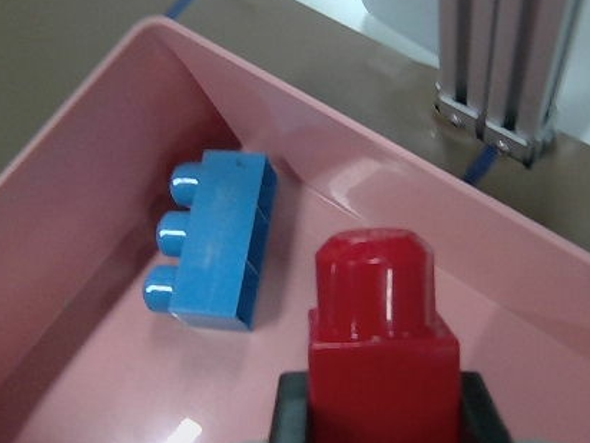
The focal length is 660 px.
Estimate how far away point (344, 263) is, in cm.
13.5
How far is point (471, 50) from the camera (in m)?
0.333
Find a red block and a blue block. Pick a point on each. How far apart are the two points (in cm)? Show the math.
Red block: pixel (384, 390), depth ≈ 12.9 cm
Blue block: pixel (211, 245), depth ≈ 36.0 cm
Difference in the image plane ≈ 7.7 cm
Depth difference = 36.0 - 12.9 = 23.1 cm
Total distance = √(difference in the image plane² + depth difference²) = √(7.7² + 23.1²) = 24.3 cm
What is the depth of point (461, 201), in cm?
28.5
